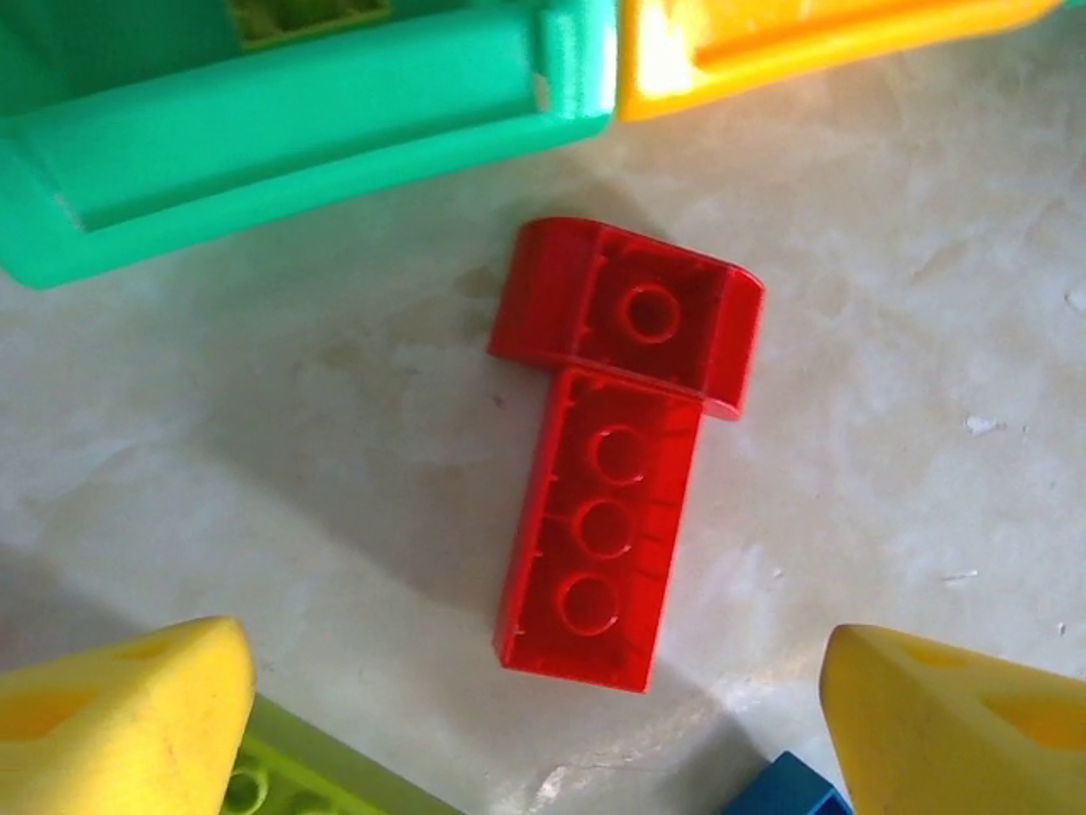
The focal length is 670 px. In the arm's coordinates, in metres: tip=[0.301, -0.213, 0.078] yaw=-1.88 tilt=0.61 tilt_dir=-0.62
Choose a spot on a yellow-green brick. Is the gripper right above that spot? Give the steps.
Yellow-green brick: pixel (280, 785)
Spot straight below the gripper: (484, 595)
Gap right in the picture ≈ -0.041 m
Gap up in the picture ≈ -0.034 m
Picture right, in the arm's axes = (cos(yaw), sin(yaw)) = (cos(-1.88), sin(-1.88)) = (-0.304, -0.953)
Picture up, in the arm's axes = (-sin(yaw), cos(yaw)) = (0.953, -0.304)
Move = gap right × picture right + gap up × picture up = -0.041 × (-0.304, -0.953) + (-0.034) × (0.953, -0.304) = (-0.020, 0.049) m
Goal = tip + move = (0.301, -0.213) + (-0.020, 0.049) = (0.281, -0.164) m
Length of the move = √((-0.020)² + 0.049²) = 0.053 m
Lined up (within 0.02 m)? 0.053 ≥ 0.02, so no
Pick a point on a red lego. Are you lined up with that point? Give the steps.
Red lego: pixel (608, 467)
Spot straight below the gripper: (484, 595)
Gap right in the picture ≈ 0.026 m
Gap up in the picture ≈ 0.028 m
Picture right, in the arm's axes = (cos(yaw), sin(yaw)) = (cos(-1.88), sin(-1.88)) = (-0.304, -0.953)
Picture up, in the arm's axes = (-sin(yaw), cos(yaw)) = (0.953, -0.304)
Move = gap right × picture right + gap up × picture up = 0.026 × (-0.304, -0.953) + 0.028 × (0.953, -0.304) = (0.019, -0.033) m
Goal = tip + move = (0.301, -0.213) + (0.019, -0.033) = (0.320, -0.246) m
Length of the move = √(0.019² + (-0.033)²) = 0.038 m
Lined up (within 0.02 m)? 0.038 ≥ 0.02, so no
